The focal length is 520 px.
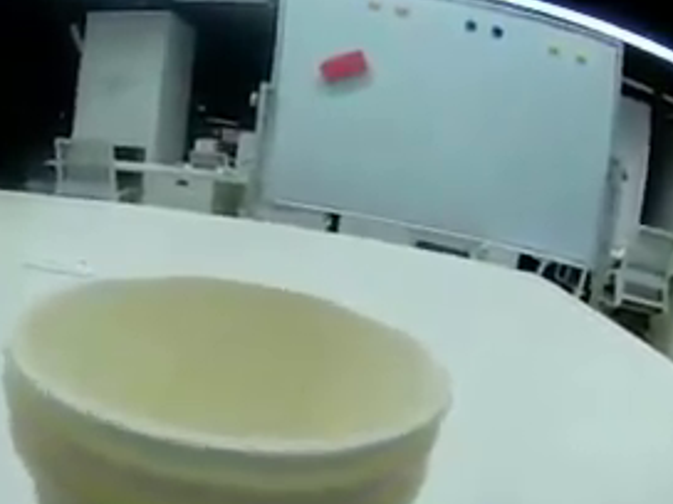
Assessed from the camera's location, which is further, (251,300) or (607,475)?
(607,475)

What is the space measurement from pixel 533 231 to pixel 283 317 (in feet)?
4.06

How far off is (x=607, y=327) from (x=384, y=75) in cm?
79.2

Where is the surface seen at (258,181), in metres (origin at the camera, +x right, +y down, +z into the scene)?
(-0.187, -0.174, 1.268)

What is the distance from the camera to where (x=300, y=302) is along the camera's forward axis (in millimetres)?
110

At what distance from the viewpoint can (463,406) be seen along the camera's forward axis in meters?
0.32

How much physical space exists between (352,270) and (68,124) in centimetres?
529.6

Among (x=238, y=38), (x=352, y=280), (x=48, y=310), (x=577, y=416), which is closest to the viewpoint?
(x=48, y=310)

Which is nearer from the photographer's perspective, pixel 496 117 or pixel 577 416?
pixel 577 416

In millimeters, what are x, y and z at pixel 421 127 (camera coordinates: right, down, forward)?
(214, -297, 1224)

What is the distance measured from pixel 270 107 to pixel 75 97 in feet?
16.01

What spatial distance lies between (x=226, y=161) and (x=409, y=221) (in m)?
4.53

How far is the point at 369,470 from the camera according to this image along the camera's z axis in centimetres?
5.7

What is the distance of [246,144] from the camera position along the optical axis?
5.51m

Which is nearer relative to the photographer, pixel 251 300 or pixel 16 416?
pixel 16 416

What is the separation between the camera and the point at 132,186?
11.635ft

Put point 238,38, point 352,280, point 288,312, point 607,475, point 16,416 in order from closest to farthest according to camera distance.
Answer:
point 16,416, point 288,312, point 607,475, point 352,280, point 238,38

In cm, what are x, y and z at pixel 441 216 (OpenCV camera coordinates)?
(25.7, -8.8, 124.5)

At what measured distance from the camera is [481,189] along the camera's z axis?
4.039 ft

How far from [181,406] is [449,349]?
1.179 ft

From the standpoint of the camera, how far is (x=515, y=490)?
226mm

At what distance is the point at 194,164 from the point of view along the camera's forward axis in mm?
5412

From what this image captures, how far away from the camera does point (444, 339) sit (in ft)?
1.51
